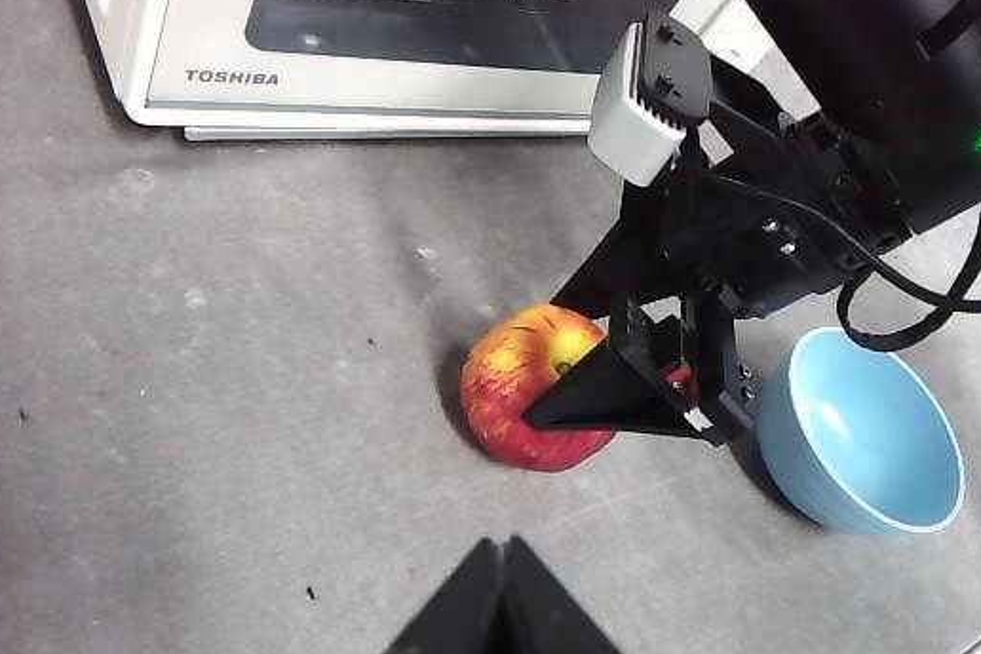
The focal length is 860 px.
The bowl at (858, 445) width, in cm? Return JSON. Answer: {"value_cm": 11.4}
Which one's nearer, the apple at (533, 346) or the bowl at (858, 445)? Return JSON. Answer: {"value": "apple"}
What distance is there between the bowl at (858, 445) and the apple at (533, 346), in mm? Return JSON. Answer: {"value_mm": 256}
